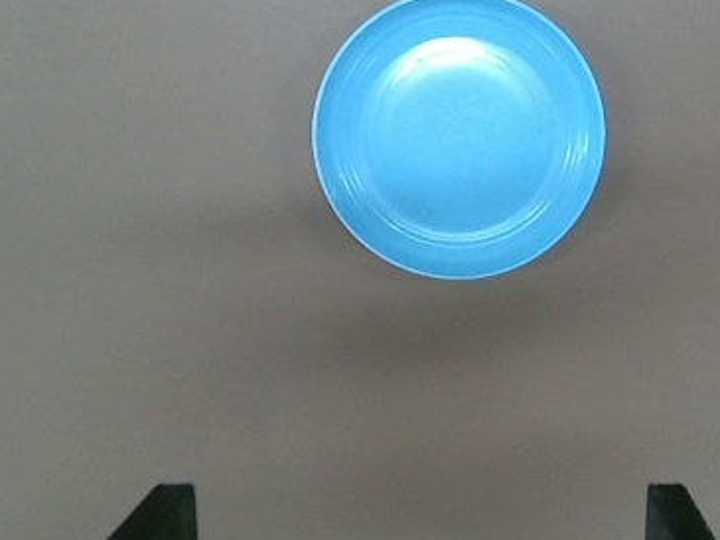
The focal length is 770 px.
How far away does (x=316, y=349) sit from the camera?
58.6 centimetres

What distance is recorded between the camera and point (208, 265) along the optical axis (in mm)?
574

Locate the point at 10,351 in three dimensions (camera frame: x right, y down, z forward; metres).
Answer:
(-0.252, 0.058, 0.606)

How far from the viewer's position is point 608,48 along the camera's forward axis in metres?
0.505

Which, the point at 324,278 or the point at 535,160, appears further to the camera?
the point at 324,278

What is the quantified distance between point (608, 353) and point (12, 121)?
0.458 m

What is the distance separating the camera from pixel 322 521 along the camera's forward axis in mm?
626

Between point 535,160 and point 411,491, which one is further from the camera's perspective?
point 411,491

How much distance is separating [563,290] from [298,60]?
25.2cm

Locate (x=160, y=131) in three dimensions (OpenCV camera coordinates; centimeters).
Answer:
(-13.7, -9.8, 55.0)

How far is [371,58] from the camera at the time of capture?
511 millimetres

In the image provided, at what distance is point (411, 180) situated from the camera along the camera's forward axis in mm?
535

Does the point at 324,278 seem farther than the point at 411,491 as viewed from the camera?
No

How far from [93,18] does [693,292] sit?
1.535 ft

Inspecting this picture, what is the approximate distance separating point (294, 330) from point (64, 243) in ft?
0.572

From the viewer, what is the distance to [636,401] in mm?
576

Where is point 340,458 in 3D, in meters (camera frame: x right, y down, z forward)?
(-0.013, 0.144, 0.609)

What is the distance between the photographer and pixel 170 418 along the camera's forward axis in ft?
2.004

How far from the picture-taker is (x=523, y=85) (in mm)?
511

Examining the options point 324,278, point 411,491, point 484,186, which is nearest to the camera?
point 484,186

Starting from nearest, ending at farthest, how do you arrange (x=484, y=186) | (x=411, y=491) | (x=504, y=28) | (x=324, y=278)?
(x=504, y=28) < (x=484, y=186) < (x=324, y=278) < (x=411, y=491)

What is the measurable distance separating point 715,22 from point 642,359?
0.254m

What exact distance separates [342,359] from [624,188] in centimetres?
24.4
